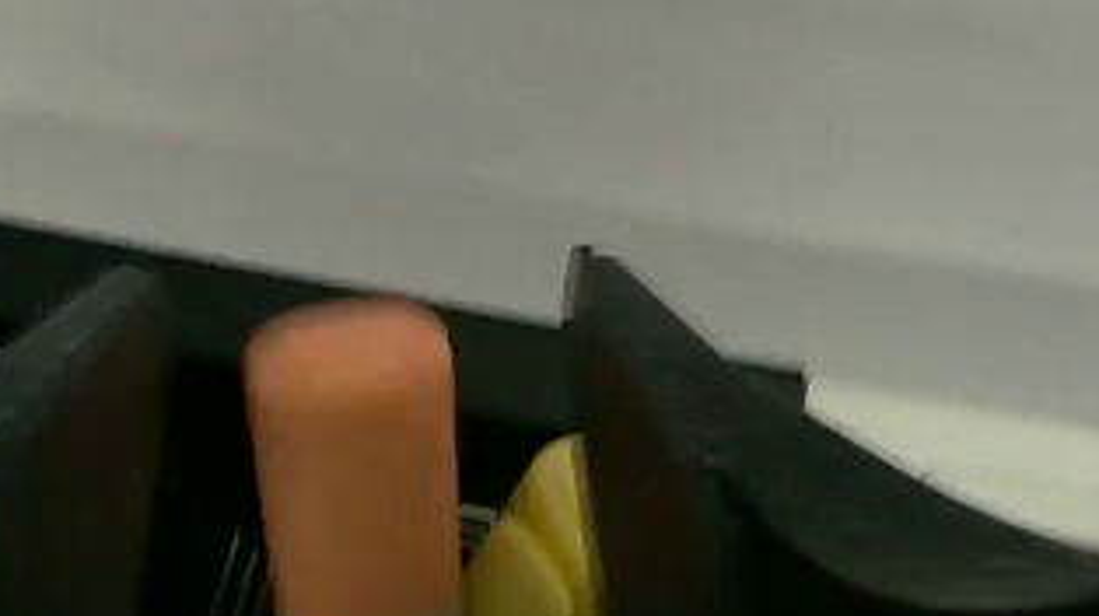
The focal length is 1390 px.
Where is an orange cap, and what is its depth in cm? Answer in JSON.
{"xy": [348, 383], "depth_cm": 13.7}
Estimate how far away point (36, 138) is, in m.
0.371
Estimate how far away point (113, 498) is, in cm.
12.2
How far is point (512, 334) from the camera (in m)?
0.190
